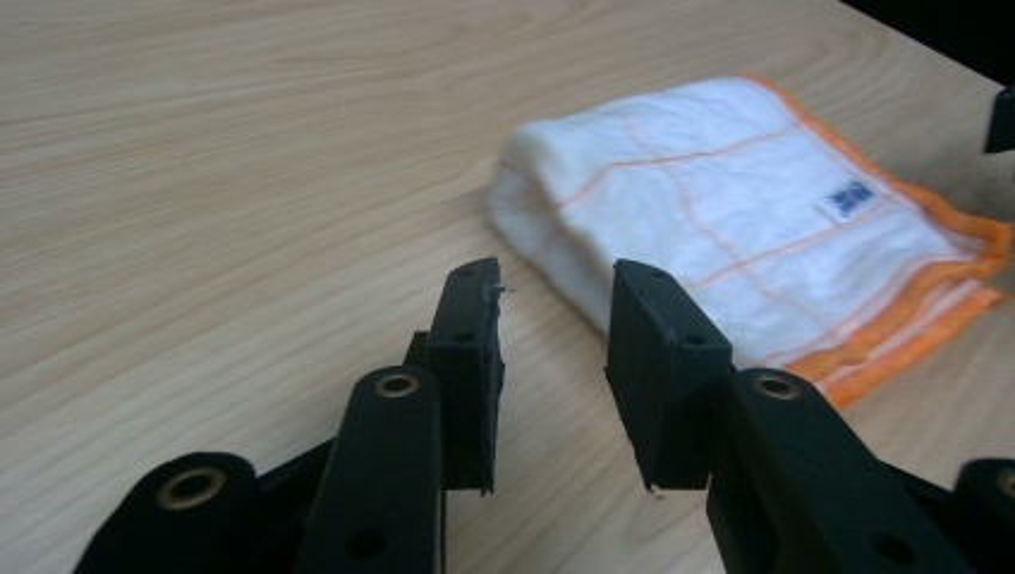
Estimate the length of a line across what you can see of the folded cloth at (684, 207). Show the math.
Physical size ≈ 16.1 cm
Endpoints: (503, 150), (989, 304)
Size in the image = sqrt((989 - 503)^2 + (304 - 150)^2) = 510 px
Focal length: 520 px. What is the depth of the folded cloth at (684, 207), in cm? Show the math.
Distance = focal length * physical size / size in the image = 520 * 16.1 / 510 = 16.4 cm
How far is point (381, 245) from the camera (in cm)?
16.8
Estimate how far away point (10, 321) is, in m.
0.133
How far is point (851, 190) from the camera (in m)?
0.194
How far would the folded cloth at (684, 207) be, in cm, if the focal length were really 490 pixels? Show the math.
Distance = focal length * physical size / size in the image = 490 * 16.1 / 510 = 15.5 cm
